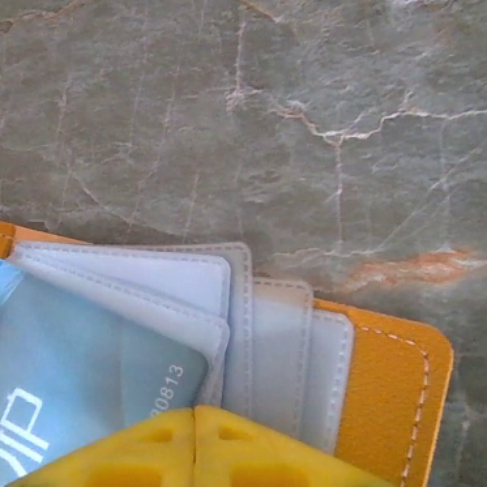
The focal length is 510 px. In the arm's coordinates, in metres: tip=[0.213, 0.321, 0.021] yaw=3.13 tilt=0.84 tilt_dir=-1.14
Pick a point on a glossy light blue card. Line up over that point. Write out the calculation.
Glossy light blue card: pixel (38, 418)
Going straight down, the gripper lands at: (217, 431)
Gap right in the image ≈ -0.030 m
Gap up in the image ≈ 0.003 m
Image right, in the arm's axes = (cos(yaw), sin(yaw)) = (cos(3.13), sin(3.13)) = (-1.000, 0.012)
Image up, in the arm's axes = (-sin(yaw), cos(yaw)) = (-0.012, -1.000)
Move = gap right × image right + gap up × image up = -0.030 × (-1.000, 0.012) + 0.003 × (-0.012, -1.000) = (0.030, -0.003) m
Target = tip + move = (0.213, 0.321) + (0.030, -0.003) = (0.243, 0.318) m
Length of the move = √(0.030² + (-0.003)²) = 0.030 m
Lined up before moving (within 0.02 m)? 0.030 ≥ 0.02, so no
